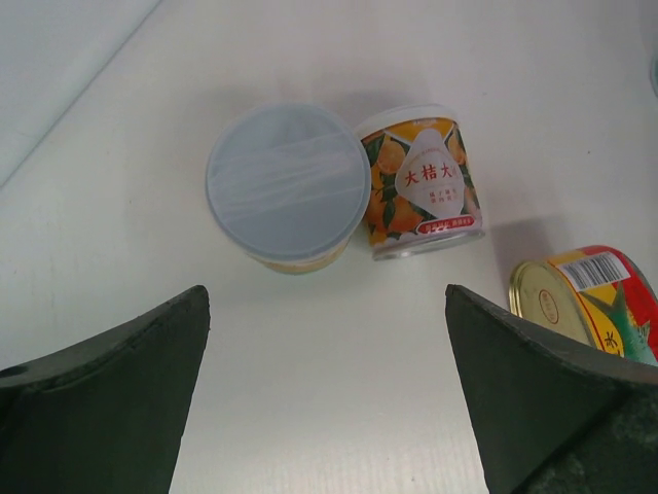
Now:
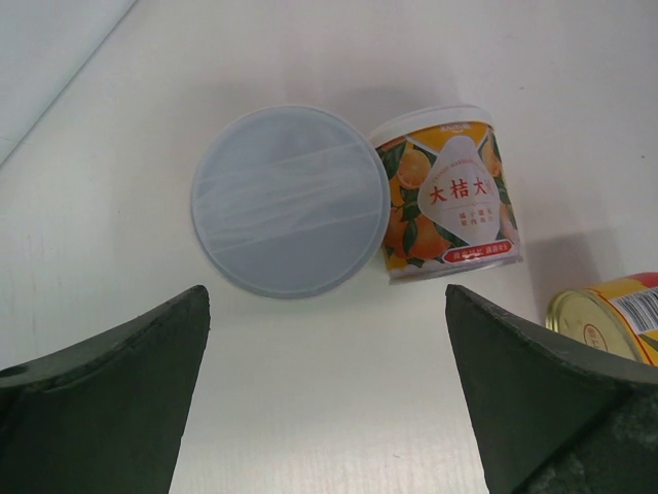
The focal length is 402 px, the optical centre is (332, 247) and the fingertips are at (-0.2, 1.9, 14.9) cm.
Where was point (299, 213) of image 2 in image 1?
[296, 189]
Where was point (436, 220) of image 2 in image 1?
[410, 199]
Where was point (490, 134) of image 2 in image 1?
[455, 128]
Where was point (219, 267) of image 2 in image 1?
[230, 233]
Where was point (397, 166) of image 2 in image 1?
[377, 155]
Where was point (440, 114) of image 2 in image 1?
[412, 111]
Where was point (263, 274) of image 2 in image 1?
[267, 238]
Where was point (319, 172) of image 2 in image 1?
[312, 155]
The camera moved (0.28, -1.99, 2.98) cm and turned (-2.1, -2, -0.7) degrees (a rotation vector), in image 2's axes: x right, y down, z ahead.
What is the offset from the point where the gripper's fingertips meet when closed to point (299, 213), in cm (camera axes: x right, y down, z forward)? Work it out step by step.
Same point in image 1: (296, 189)
Lens distortion: small
With the camera's turn undone = (296, 189) rotated by (2.1, 2, 0.7) degrees = (311, 174)
Disparity in y = 174 − 213 = -39 px
Pixels from centre = 174 − 247 = -73 px
Depth = (focal length × move down − pixels from centre × move ahead) / disparity = (402 × (-1.99) − (-73) × 2.98) / (-39) = (-799.98 − (-217.54)) / (-39) = -582.44 / (-39) = 14.9 cm
Right of the camera = (x − centre x) × depth / focal length = (299 − 332) × 14.9 / 402 = -1.2 cm
Down from the camera = (y − centre y) × depth / focal length = (213 − 247) × 14.9 / 402 = -1.3 cm
Offset = (right, down, depth) − fingertips = (-1.2, -1.3, 14.9) − (-0.2, 1.9, 14.9) = (-1.0, -3.2, 0.0) cm
Between the fingers? no
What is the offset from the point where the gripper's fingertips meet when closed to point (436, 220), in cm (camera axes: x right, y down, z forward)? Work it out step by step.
Same point in image 1: (410, 199)
Lens distortion: small
With the camera's turn undone = (410, 199) rotated by (2.1, 2, 0.7) degrees = (426, 185)
Disparity in y = 185 − 220 = -35 px
Pixels from centre = 185 − 247 = -62 px
Depth = (focal length × move down − pixels from centre × move ahead) / disparity = (402 × (-1.99) − (-62) × 2.98) / (-35) = (-799.98 − (-184.76)) / (-35) = -615.22 / (-35) = 17.6 cm
Right of the camera = (x − centre x) × depth / focal length = (436 − 332) × 17.6 / 402 = 4.6 cm
Down from the camera = (y − centre y) × depth / focal length = (220 − 247) × 17.6 / 402 = -1.2 cm
Offset = (right, down, depth) − fingertips = (4.6, -1.2, 17.6) − (-0.2, 1.9, 14.9) = (4.8, -3.1, 2.7) cm
Between the fingers? no
